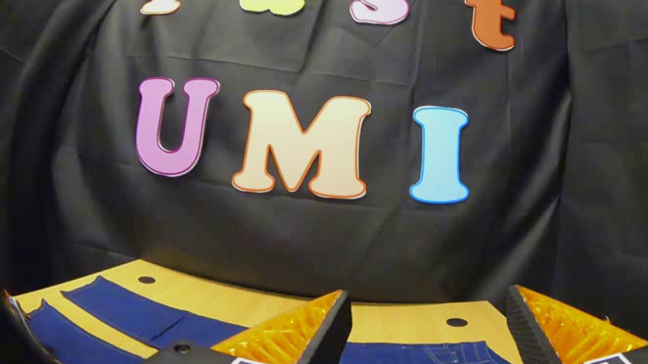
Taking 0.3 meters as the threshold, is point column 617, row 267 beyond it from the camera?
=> Yes
